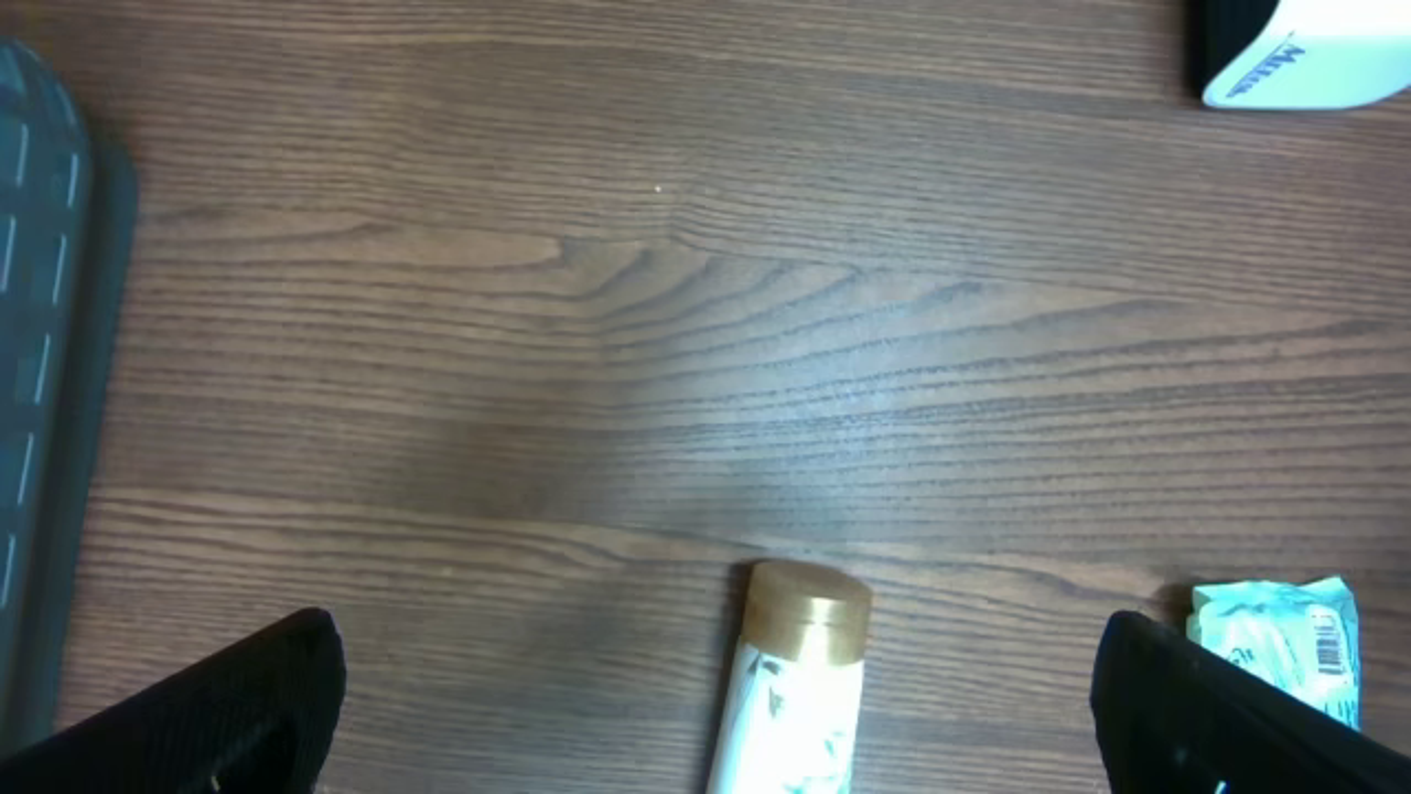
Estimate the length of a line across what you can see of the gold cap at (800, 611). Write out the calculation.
Actual span ≈ 4.6 cm
Edge pixels: (746, 603), (868, 623)
Apparent span = √((868 − 746)² + (623 − 603)²) = 124 px
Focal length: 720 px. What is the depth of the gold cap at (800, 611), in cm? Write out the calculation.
Distance = focal length × actual span / apparent span = 720 × 4.6 / 124 = 26.7 cm
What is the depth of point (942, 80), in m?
0.32
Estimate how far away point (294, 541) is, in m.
0.30
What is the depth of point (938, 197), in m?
0.32
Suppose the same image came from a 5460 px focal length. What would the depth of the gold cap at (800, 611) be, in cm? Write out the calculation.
Distance = focal length × actual span / apparent span = 5460 × 4.6 / 124 = 202.5 cm
